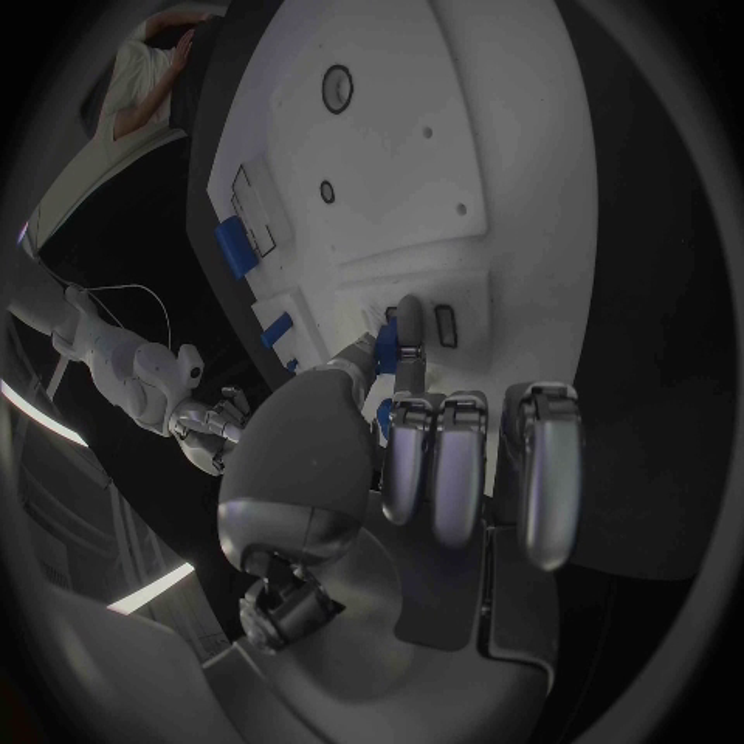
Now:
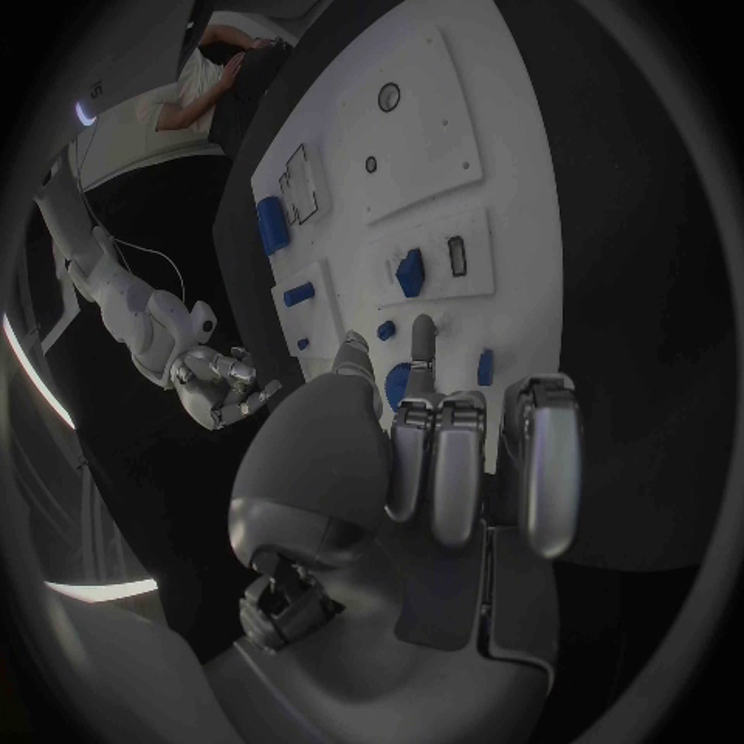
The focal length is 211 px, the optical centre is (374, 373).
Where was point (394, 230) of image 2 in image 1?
[368, 273]
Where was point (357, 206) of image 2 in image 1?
[321, 238]
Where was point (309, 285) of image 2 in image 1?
[286, 316]
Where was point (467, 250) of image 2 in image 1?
[459, 322]
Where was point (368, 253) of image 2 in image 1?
[341, 298]
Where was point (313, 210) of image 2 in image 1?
[271, 246]
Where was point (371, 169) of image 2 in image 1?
[328, 199]
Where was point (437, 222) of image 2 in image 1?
[421, 281]
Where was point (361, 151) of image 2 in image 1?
[312, 174]
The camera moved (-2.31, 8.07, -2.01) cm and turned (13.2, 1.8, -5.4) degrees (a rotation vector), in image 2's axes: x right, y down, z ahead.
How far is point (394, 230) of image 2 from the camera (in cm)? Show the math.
In image 1: (368, 273)
Lens distortion: too large to triangulate
Depth ≈ 17.3 cm
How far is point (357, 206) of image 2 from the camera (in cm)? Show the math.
In image 1: (321, 238)
Lens distortion: too large to triangulate
Depth ≈ 18.6 cm
